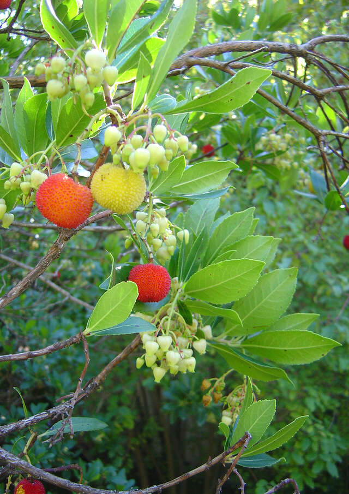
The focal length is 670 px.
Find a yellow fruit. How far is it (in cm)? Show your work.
Pixel: (118, 188)
Edge pixels: (92, 178), (143, 198)
Size in pixels = sqrt((143 - 92)^2 + (198 - 178)^2) = 55 px
Real size ≈ 2.1 cm
Depth = focal length * real size / size in pixels = 670 * 2.1 / 55 = 25.6 cm
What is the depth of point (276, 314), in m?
0.344
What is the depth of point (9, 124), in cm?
30.5
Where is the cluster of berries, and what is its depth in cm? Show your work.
Pixel: (146, 148)
Edge pixels: (105, 145), (196, 150)
Size in pixels = sqrt((196 - 105)^2 + (150 - 145)^2) = 91 px
Real size ≈ 3.5 cm
Depth = focal length * real size / size in pixels = 670 * 3.5 / 91 = 25.8 cm
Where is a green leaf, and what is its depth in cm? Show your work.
Pixel: (227, 93)
Edge pixels: (169, 113), (271, 72)
Size in pixels = sqrt((271 - 169)^2 + (113 - 72)^2) = 110 px
Real size ≈ 4.3 cm
Depth = focal length * real size / size in pixels = 670 * 4.3 / 110 = 26.2 cm
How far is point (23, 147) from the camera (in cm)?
31.1
